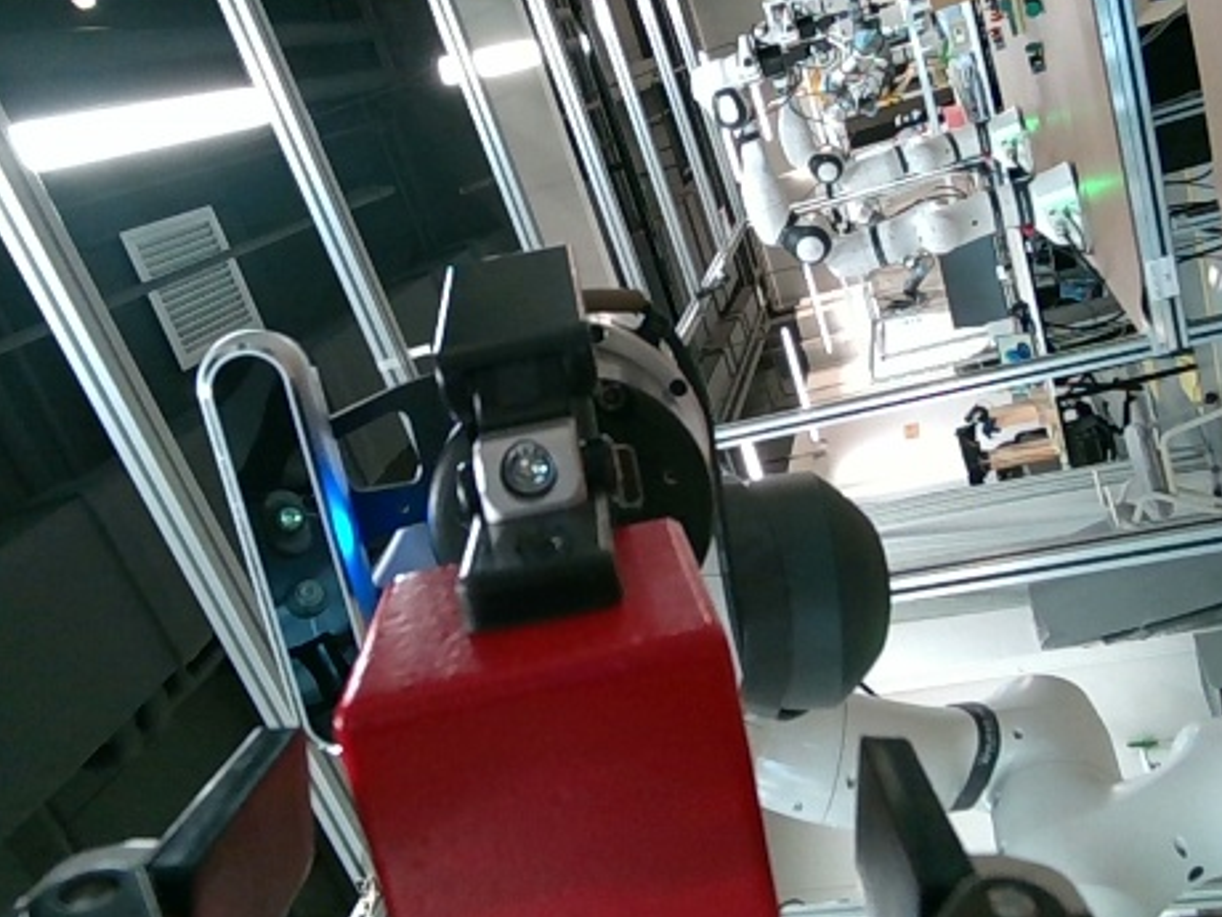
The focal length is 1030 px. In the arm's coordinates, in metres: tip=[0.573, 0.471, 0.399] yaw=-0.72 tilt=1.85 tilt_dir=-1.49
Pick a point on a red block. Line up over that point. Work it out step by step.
Red block: pixel (553, 785)
Going straight down, the gripper lands: right of the image
Error right in the image ≈ -0.025 m
Error up in the image ≈ 0.010 m
Image right, in the arm's axes = (cos(yaw), sin(yaw)) = (cos(-0.72), sin(-0.72)) = (0.752, -0.659)
Image up, in the arm's axes = (-sin(yaw), cos(yaw)) = (0.659, 0.752)
Move = error right × image right + error up × image up = -0.025 × (0.752, -0.659) + 0.010 × (0.659, 0.752) = (-0.012, 0.024) m
New position = tip + move = (0.573, 0.471) + (-0.012, 0.024) = (0.561, 0.495) m
Length of the move = √((-0.012)² + 0.024²) = 0.027 m
Already lined up (within 0.02 m)? 0.027 ≥ 0.02, so no
